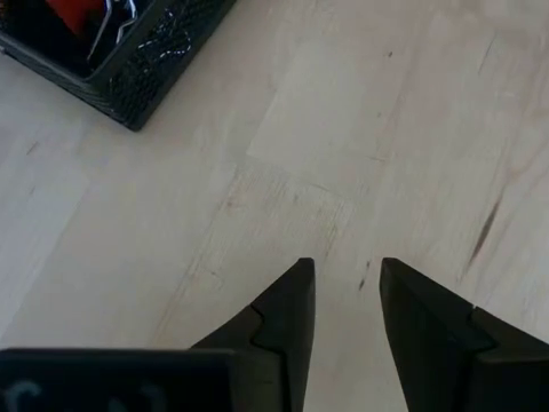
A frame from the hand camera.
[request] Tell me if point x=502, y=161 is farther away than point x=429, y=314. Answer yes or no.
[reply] Yes
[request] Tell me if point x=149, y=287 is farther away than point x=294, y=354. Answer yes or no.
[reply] Yes
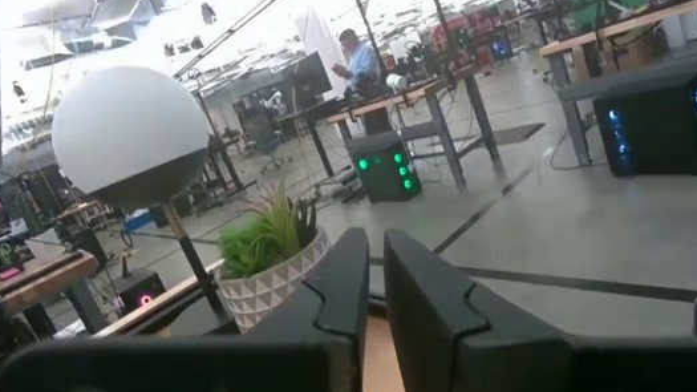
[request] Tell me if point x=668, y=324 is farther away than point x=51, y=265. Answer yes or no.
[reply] No
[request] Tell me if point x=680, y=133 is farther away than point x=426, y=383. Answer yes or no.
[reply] Yes
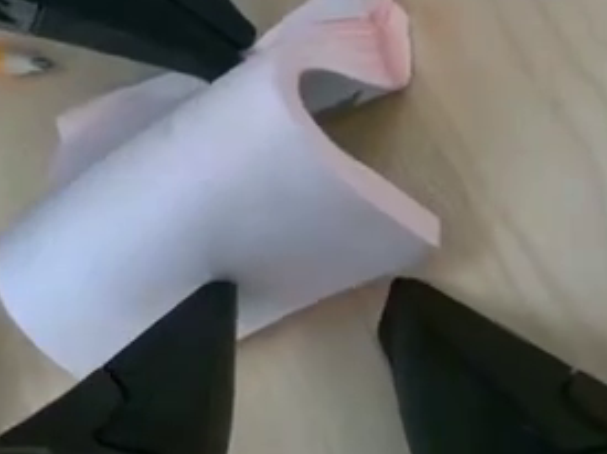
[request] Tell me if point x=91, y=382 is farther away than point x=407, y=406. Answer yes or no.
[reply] No
